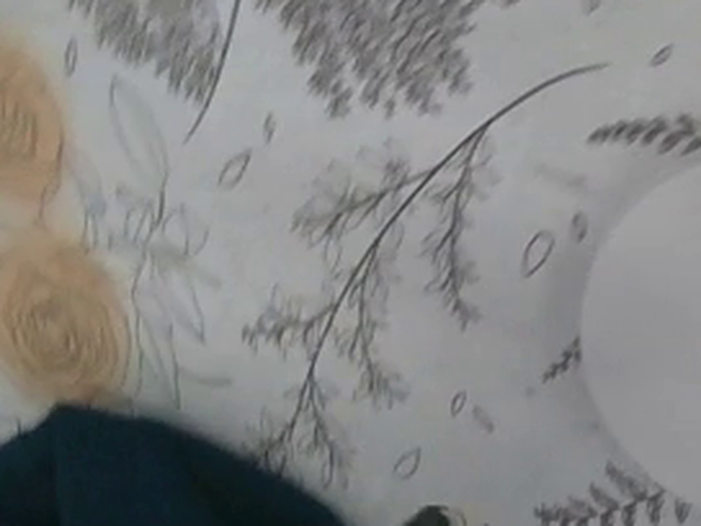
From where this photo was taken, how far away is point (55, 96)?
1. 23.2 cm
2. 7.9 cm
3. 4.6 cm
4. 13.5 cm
1
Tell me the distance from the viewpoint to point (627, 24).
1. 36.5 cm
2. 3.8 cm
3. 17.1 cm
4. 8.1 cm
3
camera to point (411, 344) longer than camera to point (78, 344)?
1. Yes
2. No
2
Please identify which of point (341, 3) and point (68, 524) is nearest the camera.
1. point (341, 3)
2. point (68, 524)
1
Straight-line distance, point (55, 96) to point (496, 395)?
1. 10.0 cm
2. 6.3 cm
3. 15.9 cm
1
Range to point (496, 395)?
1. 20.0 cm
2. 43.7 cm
1
